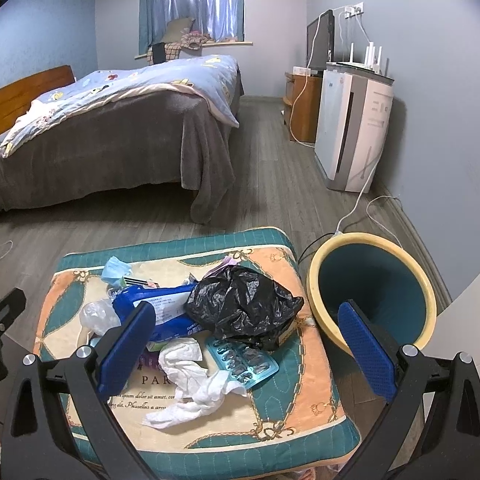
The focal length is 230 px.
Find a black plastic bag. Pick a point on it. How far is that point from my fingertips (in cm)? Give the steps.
Where the fingertips would meet: at (248, 304), depth ≈ 12.9 cm
Black plastic bag: at (246, 305), depth ≈ 28.5 cm
Ahead = object depth − fingertip depth = 28.5 − 12.9 = 15.6 cm
Right of the fingertips ≈ -0.1 cm
Down from the fingertips ≈ 4.5 cm
Straight-line distance = √(ahead² + right² + down²) = √(15.6² + (-0.1)² + 4.5²) = 16.2 cm
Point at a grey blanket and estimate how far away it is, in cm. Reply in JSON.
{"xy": [102, 148], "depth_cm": 67.9}
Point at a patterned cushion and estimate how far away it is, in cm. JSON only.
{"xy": [287, 425], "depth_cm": 20.4}
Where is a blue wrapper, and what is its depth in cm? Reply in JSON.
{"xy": [165, 310], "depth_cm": 25.4}
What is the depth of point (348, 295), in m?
0.50
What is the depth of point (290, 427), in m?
0.20
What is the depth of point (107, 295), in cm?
34.3
